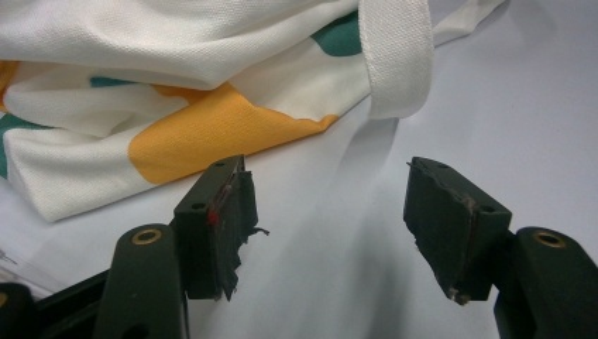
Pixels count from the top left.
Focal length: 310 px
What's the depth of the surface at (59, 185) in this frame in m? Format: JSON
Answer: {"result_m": 0.135}
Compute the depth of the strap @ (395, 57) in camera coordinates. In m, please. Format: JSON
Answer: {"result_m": 0.100}
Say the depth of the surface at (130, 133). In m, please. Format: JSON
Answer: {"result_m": 0.135}
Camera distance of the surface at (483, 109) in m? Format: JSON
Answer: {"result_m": 0.163}
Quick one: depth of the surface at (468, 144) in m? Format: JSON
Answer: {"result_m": 0.148}
